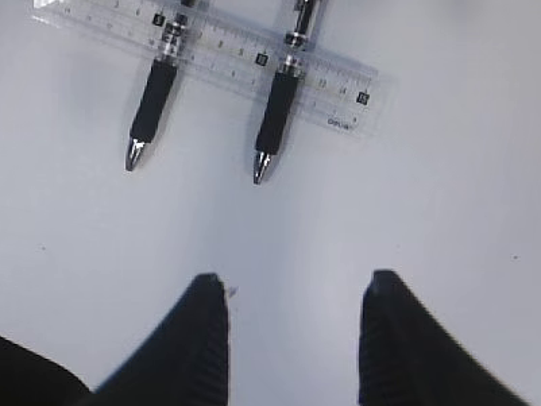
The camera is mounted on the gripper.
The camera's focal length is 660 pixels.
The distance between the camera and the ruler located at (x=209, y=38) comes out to 30 centimeters.
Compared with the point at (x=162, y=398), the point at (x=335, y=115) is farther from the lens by 23 centimeters.
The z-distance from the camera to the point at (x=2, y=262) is 34 centimeters.
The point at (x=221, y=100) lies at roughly 31 centimeters from the camera.
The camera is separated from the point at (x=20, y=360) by 35 centimeters.
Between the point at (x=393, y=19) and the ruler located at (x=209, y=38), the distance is 9 centimeters.
